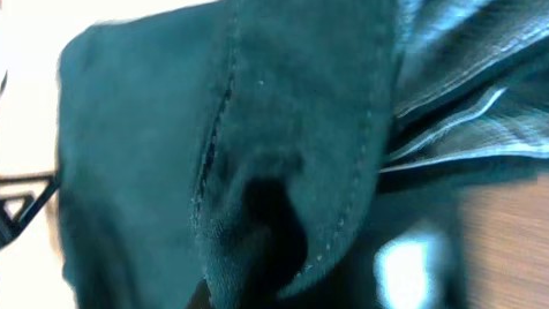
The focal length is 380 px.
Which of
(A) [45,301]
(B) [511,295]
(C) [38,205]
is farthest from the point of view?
(A) [45,301]

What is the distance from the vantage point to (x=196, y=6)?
0.264m

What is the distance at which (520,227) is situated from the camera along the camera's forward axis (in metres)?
0.175

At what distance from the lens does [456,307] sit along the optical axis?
0.185 meters

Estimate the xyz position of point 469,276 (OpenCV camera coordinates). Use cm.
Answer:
(9.0, 5.7, 18.3)

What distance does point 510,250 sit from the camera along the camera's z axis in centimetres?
17.7

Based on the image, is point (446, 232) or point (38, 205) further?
point (38, 205)

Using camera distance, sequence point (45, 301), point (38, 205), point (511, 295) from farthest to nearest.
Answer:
point (45, 301)
point (38, 205)
point (511, 295)

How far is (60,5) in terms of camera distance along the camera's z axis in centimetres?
40.2

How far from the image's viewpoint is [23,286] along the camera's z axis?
1.584 ft

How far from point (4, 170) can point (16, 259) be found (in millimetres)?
131

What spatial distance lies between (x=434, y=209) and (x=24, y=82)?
504 millimetres

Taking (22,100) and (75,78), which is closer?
(75,78)

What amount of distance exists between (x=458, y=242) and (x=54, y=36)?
44.8 centimetres

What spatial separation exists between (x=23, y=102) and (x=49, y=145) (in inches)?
3.75

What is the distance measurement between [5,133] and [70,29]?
0.228 meters

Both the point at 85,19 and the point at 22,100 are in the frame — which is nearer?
the point at 85,19

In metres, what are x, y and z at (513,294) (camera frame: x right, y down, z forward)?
(0.106, 0.062, 0.177)

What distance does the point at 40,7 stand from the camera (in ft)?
1.404

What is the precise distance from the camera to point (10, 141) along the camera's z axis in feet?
1.617

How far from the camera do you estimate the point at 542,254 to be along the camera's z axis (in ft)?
0.562

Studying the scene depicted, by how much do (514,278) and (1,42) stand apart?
2.092 feet

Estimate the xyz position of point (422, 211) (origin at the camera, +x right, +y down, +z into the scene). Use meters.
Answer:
(0.069, 0.027, 0.183)
